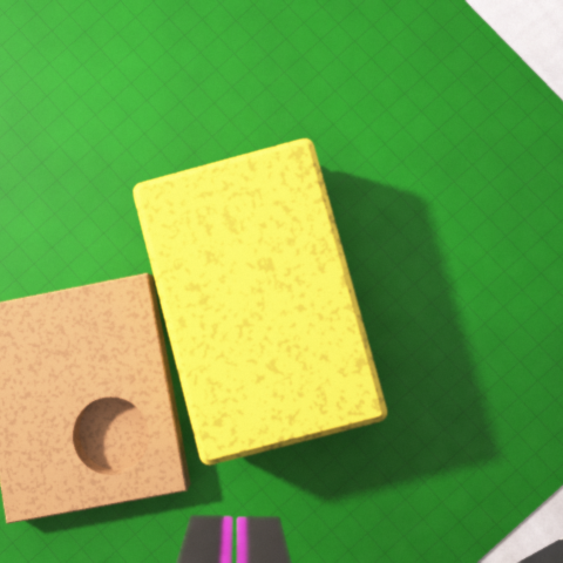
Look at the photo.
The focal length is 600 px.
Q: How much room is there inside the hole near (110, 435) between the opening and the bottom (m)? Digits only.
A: 0.007
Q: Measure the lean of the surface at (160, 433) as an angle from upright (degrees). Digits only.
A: 90
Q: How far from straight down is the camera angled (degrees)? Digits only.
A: 3
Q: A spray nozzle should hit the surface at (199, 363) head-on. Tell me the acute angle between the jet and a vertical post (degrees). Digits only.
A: 0
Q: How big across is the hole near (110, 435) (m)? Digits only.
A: 0.025
